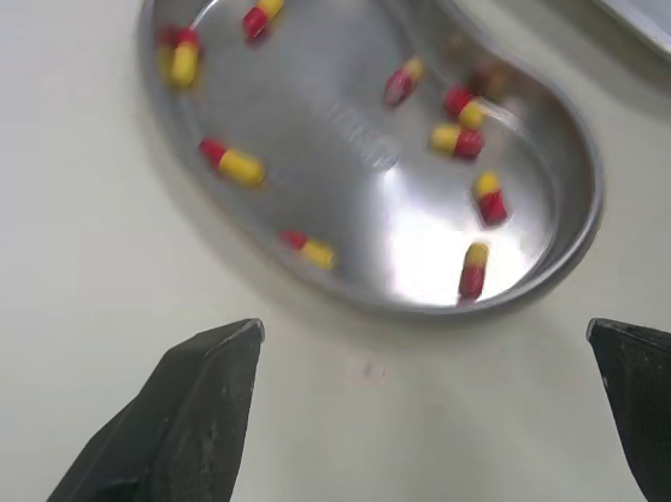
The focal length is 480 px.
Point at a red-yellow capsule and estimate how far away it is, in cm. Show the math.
Pixel: (315, 249)
Opposite edges: (285, 231), (333, 263)
Size in pixels = sqrt((333 - 285)^2 + (263 - 231)^2) = 58 px
Real size ≈ 2.0 cm
Depth = focal length * real size / size in pixels = 480 * 2.0 / 58 = 16.6 cm
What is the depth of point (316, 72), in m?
0.180
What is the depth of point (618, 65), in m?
0.195
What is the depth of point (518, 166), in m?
0.172
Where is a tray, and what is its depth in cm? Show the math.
Pixel: (354, 179)
Opposite edges: (180, 157), (598, 157)
Size in pixels = 598 - 180 = 418 px
Real size ≈ 14.2 cm
Depth = focal length * real size / size in pixels = 480 * 14.2 / 418 = 16.3 cm
